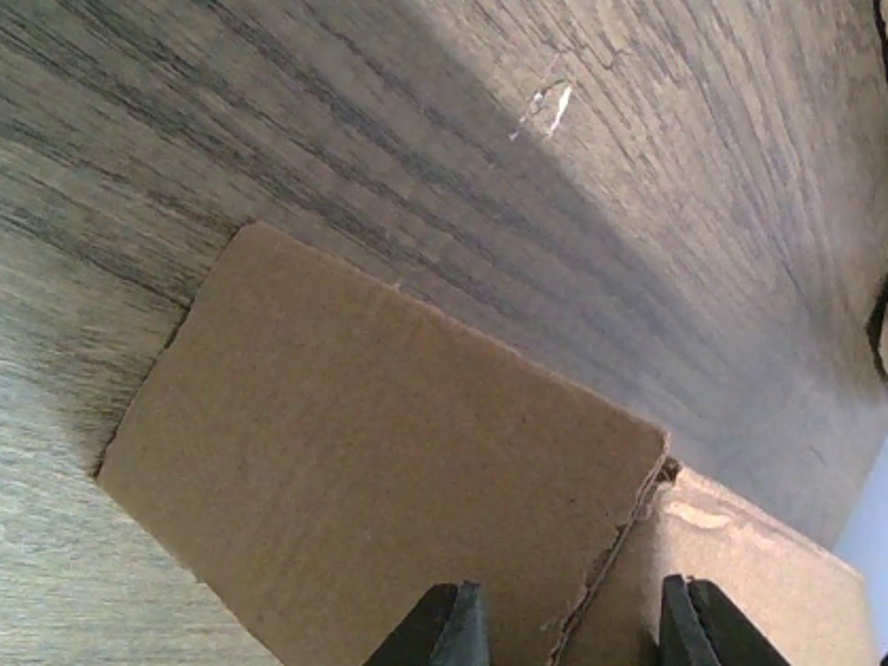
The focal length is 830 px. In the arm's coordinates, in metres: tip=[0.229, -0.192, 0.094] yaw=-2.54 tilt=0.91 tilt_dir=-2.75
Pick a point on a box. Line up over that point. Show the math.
Box: pixel (327, 446)
Going straight down, the gripper lands at: (553, 615)
Gap right in the picture ~ 0.001 m
Gap up in the picture ~ 0.002 m
Picture right, in the arm's axes = (cos(yaw), sin(yaw)) = (cos(-2.54), sin(-2.54)) = (-0.824, -0.566)
Picture up, in the arm's axes = (-sin(yaw), cos(yaw)) = (0.566, -0.824)
Move = gap right * picture right + gap up * picture up = 0.001 * (-0.824, -0.566) + 0.002 * (0.566, -0.824) = (0.000, -0.002) m
New position = tip + move = (0.229, -0.192) + (0.000, -0.002) = (0.229, -0.194) m
Distance to move = sqrt(0.000**2 + (-0.002)**2) = 0.002 m
Lined up before the move (within 0.02 m)? 0.002 < 0.02, so yes
